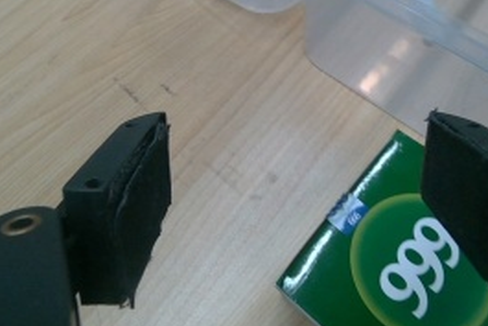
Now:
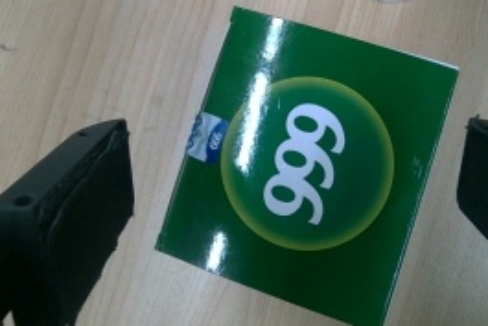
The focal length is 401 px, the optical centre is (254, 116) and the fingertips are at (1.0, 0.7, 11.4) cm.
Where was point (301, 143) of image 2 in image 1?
[423, 247]
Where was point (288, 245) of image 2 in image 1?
out of view
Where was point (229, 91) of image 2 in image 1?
[375, 186]
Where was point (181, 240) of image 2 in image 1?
[299, 285]
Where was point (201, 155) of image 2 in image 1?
[339, 225]
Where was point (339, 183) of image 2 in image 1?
[446, 291]
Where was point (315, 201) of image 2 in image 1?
[422, 298]
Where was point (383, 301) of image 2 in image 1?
out of view
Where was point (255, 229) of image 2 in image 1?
[365, 301]
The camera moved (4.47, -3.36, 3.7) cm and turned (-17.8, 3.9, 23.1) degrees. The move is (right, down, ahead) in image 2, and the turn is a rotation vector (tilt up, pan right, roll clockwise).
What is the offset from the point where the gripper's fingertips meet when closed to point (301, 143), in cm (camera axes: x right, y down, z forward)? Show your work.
Match in image 1: (423, 247)
Lens distortion: small
Corrected for the turn = (423, 247) rotated by (17.8, -3.9, -23.1) degrees = (400, 53)
Parallax in x = 400 - 301 = 99 px
Pixels from centre = 400 - 254 = 146 px
Depth = (focal length · move right - pixels from centre · move ahead) / parallax = (401 · 4.47 - 146 · 3.7) / 99 = (1792.47 - 540.2) / 99 = 1252.27 / 99 = 12.6 cm
Right of the camera = (x - centre x) · depth / focal length = (301 - 254) · 12.6 / 401 = 1.5 cm
Down from the camera = (y - centre y) · depth / focal length = (143 - 116) · 12.6 / 401 = 0.8 cm
Offset = (right, down, depth) - fingertips = (1.5, 0.8, 12.6) - (1.0, 0.7, 11.4) = (0.5, 0.1, 1.2) cm
Would the fingertips close on that exact spot? maybe
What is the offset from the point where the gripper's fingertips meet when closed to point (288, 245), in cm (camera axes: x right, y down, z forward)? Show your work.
Match in image 1: out of view, so can't triangulate
Estimated depth ≈ 12.3 cm
Right of the camera = (x - centre x) · depth / focal length = (288 - 254) · 12.3 / 401 = 1.0 cm
Down from the camera = (y - centre y) · depth / focal length = (245 - 116) · 12.3 / 401 = 4.0 cm
Offset = (right, down, depth) - fingertips = (1.0, 4.0, 12.3) - (1.0, 0.7, 11.4) = (0.0, 3.3, 0.9) cm
Would the fingertips close on that exact spot? no
